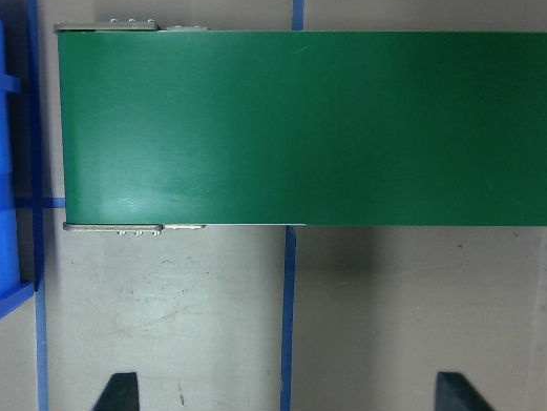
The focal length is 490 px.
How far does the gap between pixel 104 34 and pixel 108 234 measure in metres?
0.18

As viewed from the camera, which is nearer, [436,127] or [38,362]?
[436,127]

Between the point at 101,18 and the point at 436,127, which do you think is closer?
the point at 436,127

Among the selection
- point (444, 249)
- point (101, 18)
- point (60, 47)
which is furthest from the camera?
point (444, 249)

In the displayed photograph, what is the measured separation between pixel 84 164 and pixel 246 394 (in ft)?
0.87

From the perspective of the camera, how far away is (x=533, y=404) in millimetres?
480

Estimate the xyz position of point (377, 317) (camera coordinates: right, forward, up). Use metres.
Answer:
(0.098, 0.464, -0.106)

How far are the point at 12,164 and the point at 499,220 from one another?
420mm

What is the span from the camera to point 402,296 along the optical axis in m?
0.46

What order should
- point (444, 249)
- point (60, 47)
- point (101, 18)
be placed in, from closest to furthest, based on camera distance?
point (60, 47) < point (101, 18) < point (444, 249)

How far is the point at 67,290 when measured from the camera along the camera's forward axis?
0.45 metres

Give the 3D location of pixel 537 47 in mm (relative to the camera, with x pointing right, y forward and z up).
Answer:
(199, 373, 119)

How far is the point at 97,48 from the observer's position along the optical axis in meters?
0.36

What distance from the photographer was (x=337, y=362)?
1.536 feet

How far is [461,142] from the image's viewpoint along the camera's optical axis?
0.38m

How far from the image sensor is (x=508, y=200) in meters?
0.38

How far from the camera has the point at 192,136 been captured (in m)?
0.38

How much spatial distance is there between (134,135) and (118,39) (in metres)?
0.07

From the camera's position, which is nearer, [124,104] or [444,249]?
[124,104]

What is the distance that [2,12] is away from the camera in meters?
0.42

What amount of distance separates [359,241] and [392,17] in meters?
0.20

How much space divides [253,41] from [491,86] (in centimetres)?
18.5

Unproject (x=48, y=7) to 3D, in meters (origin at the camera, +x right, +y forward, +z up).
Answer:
(-0.198, 0.419, 0.174)
